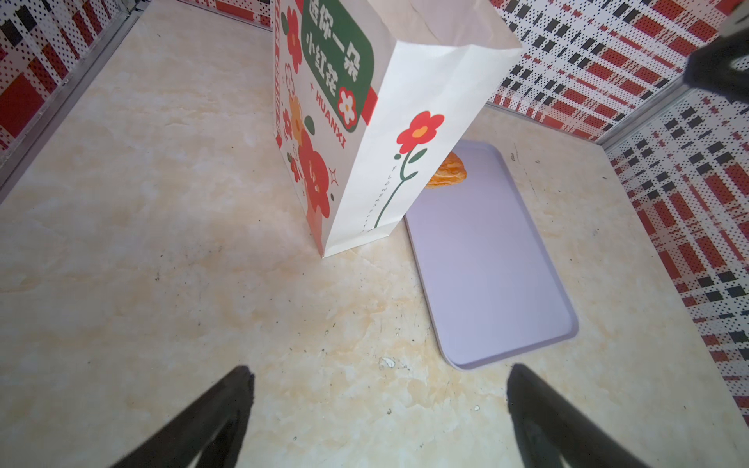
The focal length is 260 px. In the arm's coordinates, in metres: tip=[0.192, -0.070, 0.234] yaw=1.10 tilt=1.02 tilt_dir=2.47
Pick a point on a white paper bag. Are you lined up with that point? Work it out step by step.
White paper bag: at (365, 162)
Spot straight below the gripper: (312, 391)
Offset right in the picture: about 0.005 m
Offset up in the picture: about 0.142 m
Picture right, in the arm's axes = (cos(yaw), sin(yaw)) = (cos(1.10), sin(1.10)) = (0.454, 0.891)
Picture up, in the arm's axes = (-sin(yaw), cos(yaw)) = (-0.891, 0.454)
Move = offset right * picture right + offset up * picture up = 0.005 * (0.454, 0.891) + 0.142 * (-0.891, 0.454) = (-0.124, 0.069) m
New position = tip + move = (0.192, -0.070) + (-0.124, 0.069) = (0.068, -0.001) m
Distance to move = sqrt((-0.124)^2 + 0.069^2) = 0.142 m
Lined up (within 0.02 m)? 0.142 >= 0.02, so no
